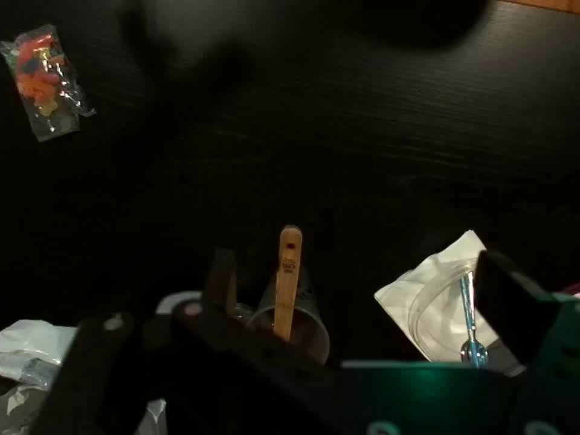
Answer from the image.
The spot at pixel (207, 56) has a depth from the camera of 58 centimetres.
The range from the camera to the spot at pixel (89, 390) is 8 centimetres.
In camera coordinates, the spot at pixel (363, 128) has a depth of 60 centimetres.
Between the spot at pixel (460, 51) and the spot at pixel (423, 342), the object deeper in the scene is the spot at pixel (423, 342).
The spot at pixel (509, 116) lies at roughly 58 centimetres from the camera.
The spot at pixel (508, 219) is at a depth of 62 centimetres.
